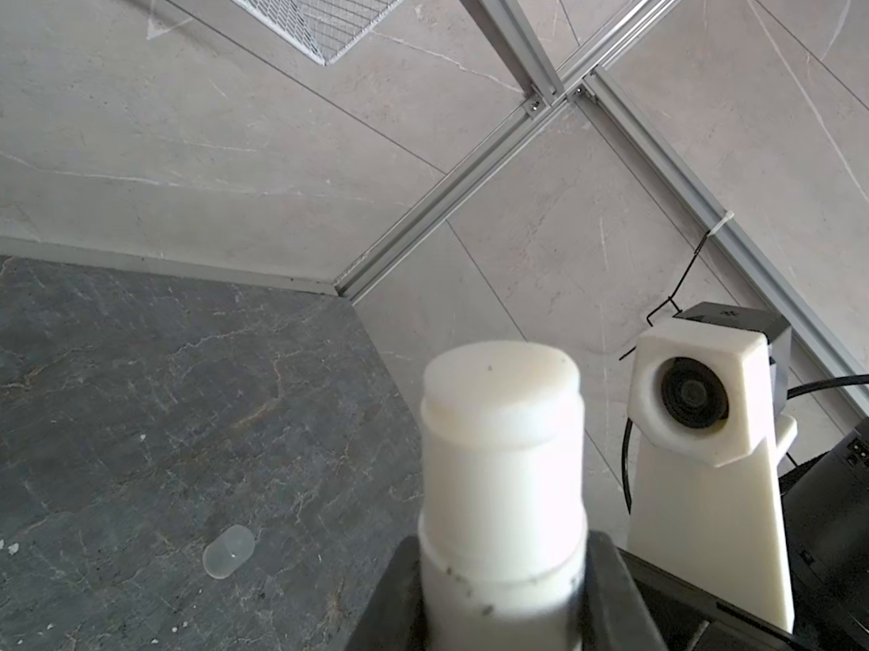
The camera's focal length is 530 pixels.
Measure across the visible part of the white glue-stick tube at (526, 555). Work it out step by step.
Physical size ≈ 2.2 cm
Opposite edges: (421, 555), (584, 555)
Size in pixels = 584 − 421 = 163 px
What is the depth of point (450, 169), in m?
0.780
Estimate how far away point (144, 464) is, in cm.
39.5
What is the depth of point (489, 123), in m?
0.749
